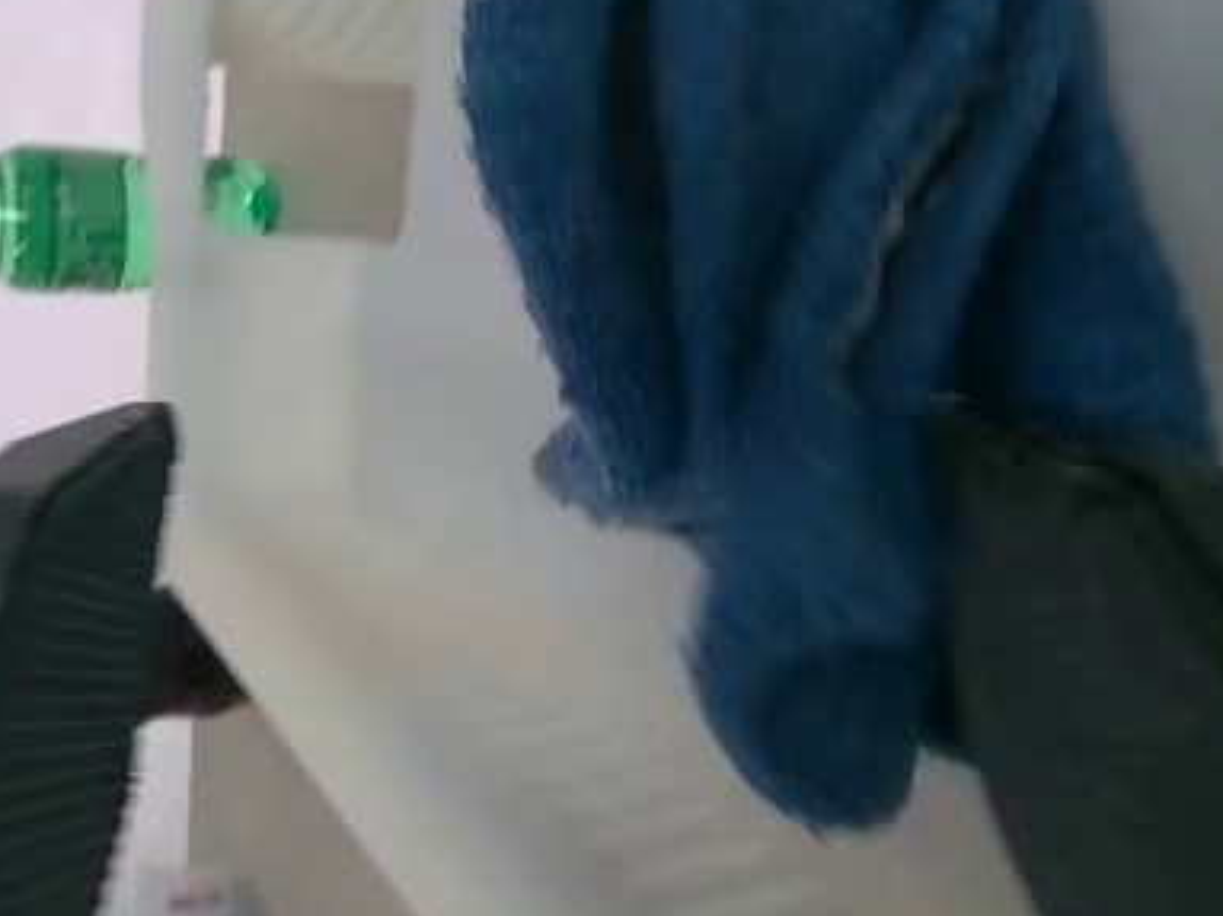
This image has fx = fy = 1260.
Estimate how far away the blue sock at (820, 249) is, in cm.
10.2
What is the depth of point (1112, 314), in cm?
9.3
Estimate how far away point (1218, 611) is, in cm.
6.7
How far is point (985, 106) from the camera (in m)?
0.102
